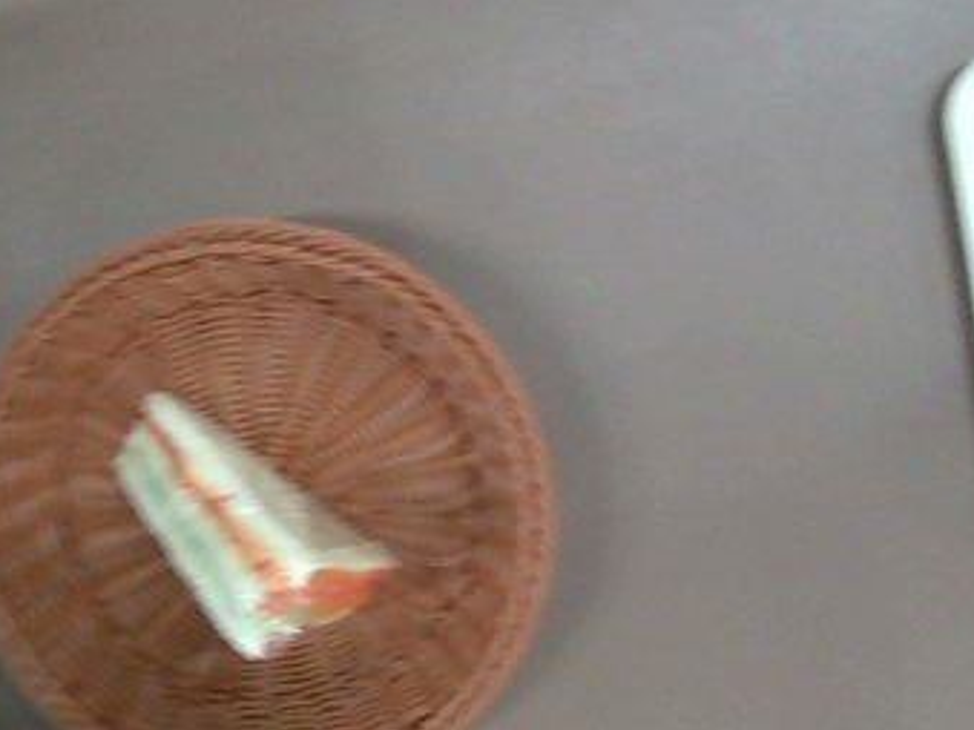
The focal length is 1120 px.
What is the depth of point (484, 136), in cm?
57.6
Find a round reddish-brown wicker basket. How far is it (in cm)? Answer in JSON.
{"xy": [297, 334], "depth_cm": 56.3}
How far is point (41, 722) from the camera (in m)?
0.60
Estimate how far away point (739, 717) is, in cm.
59.8
